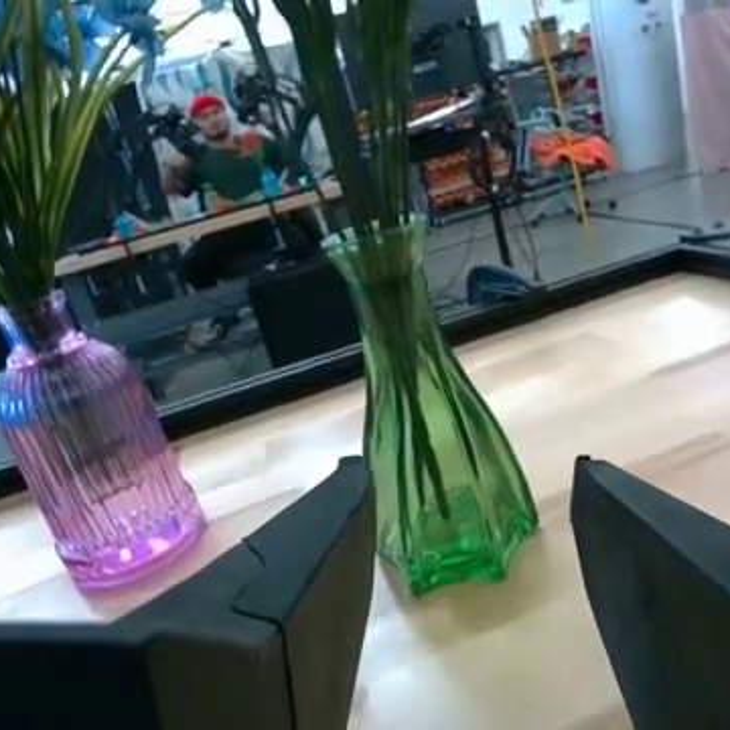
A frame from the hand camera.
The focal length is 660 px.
> If a tool must reach the green vase at <455, 499> from the side facing the pink vase at <76, 416>, is that left or right, from the camera's view?
left
> Pushed sideways the long way to the frame's border, which border does the pink vase at <76, 416> hit, right or left?
right
